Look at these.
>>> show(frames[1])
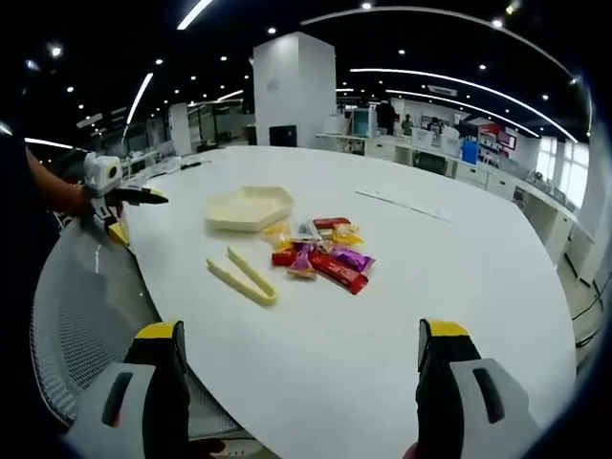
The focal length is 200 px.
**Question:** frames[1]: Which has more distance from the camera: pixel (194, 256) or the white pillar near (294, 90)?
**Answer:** The white pillar near (294, 90).

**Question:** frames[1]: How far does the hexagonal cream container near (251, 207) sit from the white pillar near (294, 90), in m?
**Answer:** 2.884 meters.

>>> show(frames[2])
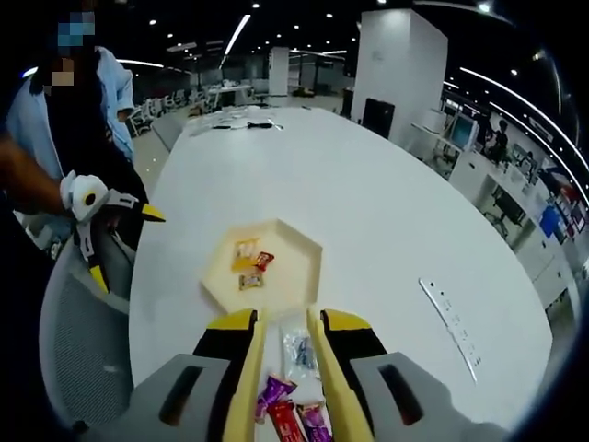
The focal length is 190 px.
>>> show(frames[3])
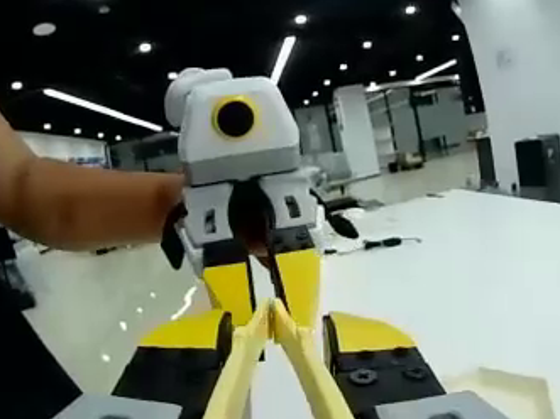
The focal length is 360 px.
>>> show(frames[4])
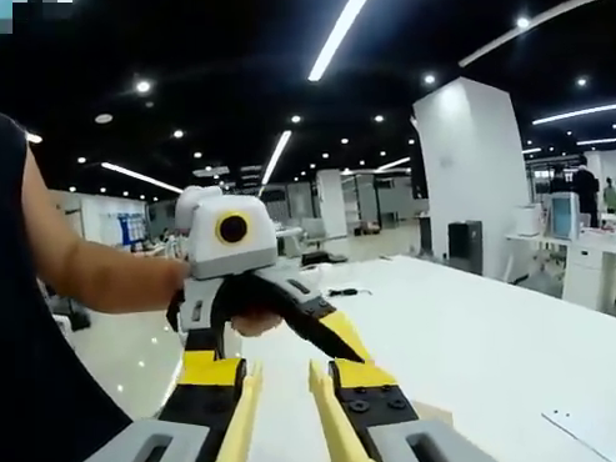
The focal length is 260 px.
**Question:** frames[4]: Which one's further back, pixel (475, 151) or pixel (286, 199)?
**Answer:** Pixel (286, 199).

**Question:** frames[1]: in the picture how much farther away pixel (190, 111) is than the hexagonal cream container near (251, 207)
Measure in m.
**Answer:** 4.107 meters.

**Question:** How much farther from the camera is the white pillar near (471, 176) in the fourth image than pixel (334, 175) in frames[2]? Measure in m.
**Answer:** 1.905 meters.

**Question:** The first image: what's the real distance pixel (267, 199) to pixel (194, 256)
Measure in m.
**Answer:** 0.262 meters.

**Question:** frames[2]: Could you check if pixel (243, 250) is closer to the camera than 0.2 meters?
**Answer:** No.

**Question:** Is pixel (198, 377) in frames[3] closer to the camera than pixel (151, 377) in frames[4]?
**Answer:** Yes.

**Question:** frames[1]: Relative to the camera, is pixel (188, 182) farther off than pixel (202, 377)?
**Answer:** Yes.

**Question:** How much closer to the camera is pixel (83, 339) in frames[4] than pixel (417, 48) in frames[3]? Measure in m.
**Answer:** 2.246 meters.

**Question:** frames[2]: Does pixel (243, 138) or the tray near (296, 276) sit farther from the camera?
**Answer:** Pixel (243, 138).

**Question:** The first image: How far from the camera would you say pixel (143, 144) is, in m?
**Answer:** 4.132 meters.

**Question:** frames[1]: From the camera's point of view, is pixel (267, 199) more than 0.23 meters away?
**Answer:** Yes.

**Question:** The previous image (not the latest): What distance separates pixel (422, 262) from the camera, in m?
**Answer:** 0.997 meters.

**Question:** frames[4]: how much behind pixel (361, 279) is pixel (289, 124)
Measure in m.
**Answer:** 2.449 meters.

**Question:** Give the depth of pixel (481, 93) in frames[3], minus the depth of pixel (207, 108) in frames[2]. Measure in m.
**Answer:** -1.313 meters.

